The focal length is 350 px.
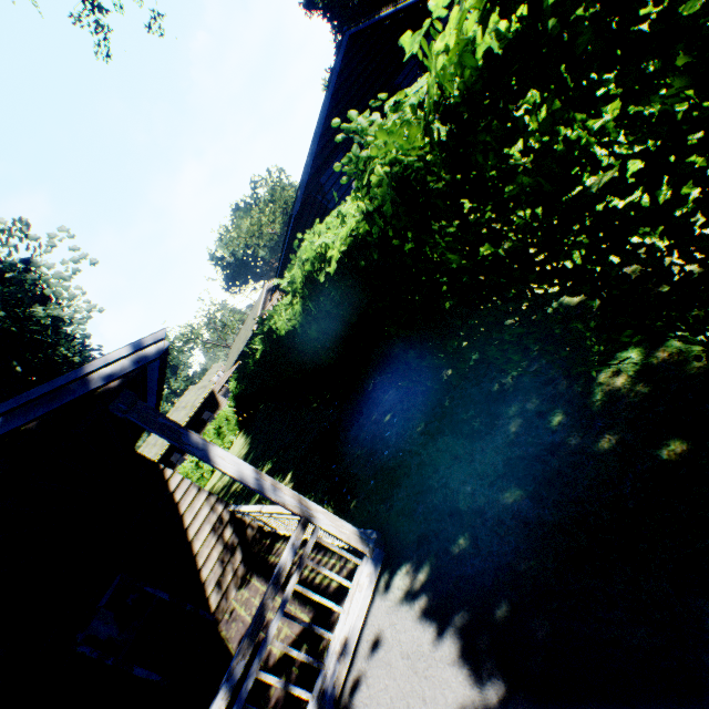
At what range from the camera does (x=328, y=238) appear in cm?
394

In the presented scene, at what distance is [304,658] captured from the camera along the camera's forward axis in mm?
3715

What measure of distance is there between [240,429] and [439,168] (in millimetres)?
29799

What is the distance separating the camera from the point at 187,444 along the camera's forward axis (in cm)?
382

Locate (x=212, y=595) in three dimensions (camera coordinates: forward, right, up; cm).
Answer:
(752, -302, -511)

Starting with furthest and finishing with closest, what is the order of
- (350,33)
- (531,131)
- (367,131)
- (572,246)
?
(350,33) → (367,131) → (572,246) → (531,131)

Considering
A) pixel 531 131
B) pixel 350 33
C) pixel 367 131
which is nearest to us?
pixel 531 131

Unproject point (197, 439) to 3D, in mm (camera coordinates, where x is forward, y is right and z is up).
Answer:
(3887, -1719, -929)

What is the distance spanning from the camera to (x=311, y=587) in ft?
17.1

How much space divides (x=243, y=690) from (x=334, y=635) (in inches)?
39.3

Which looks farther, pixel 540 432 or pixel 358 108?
pixel 358 108

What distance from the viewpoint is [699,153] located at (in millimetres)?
1657

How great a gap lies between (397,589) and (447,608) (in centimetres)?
81

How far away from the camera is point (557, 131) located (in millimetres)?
2885

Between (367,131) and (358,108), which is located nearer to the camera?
(367,131)

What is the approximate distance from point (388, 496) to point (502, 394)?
223 centimetres

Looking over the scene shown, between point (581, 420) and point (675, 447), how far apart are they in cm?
79

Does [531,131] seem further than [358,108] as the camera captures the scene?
No

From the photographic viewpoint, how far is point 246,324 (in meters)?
49.9

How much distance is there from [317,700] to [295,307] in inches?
186

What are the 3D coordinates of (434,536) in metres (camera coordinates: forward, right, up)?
(3.94, 0.89, -2.03)

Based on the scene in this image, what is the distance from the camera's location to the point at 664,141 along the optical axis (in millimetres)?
1859

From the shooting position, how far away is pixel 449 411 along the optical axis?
206 inches
